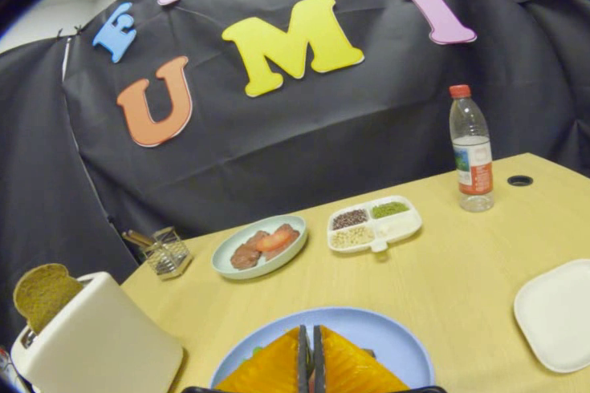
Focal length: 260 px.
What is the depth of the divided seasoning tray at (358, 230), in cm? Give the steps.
Real size ~ 16.9 cm
Opposite edges: (326, 238), (419, 214)
Size in the image = sqrt((419 - 326)**2 + (238 - 214)**2) = 96 px
Distance from the camera = focal length * real size / size in the image = 260 * 16.9 / 96 = 45.8 cm
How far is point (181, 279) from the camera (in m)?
0.480
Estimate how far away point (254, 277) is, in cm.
41.0
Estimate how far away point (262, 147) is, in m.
0.707
